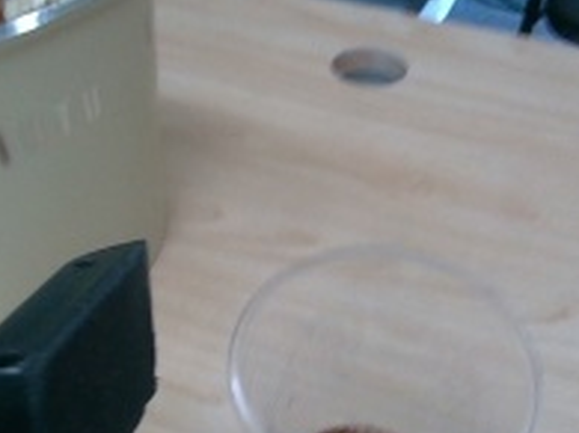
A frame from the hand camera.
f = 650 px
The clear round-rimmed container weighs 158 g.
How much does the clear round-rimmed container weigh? 158 g
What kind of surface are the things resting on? A light wooden tabletop.
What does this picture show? A blurry close view of a light wooden surface with a clear round-rimmed container, a large cream-coloured container and a dark gripper part at the edge.
Estimate the distance from the camera to the spot at pixel (429,369). [inches] Just the number. 7.6
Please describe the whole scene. A pale wooden surface with a round hole in it fills most of the view. A clear container with a round rim is at the bottom, and a tall cream container with a shiny rim stands at the left. A black piece, likely part of the gripper, pokes in at the lower left.
